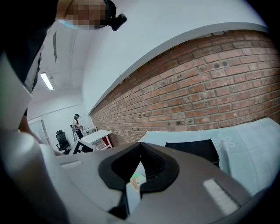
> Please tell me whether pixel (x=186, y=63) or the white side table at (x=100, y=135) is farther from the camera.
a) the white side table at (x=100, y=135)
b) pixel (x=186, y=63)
a
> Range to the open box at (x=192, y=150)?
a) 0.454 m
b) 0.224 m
b
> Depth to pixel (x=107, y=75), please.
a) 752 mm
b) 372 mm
a
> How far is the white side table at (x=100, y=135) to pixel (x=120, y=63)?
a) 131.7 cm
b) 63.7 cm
a
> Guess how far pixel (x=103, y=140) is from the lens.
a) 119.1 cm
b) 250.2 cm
a
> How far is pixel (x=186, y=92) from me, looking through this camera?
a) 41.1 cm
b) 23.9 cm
a
